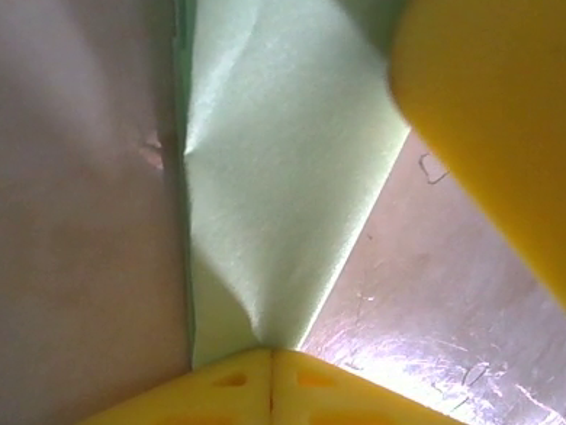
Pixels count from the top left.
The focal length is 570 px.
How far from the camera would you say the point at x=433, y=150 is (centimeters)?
About 6.2 centimeters.
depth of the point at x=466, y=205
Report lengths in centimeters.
About 11.3 centimeters.
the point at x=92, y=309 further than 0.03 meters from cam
Yes.
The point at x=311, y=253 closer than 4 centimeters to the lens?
No.
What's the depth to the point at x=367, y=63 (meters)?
About 0.078 meters.
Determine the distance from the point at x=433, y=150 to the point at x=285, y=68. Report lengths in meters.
About 0.021 meters.
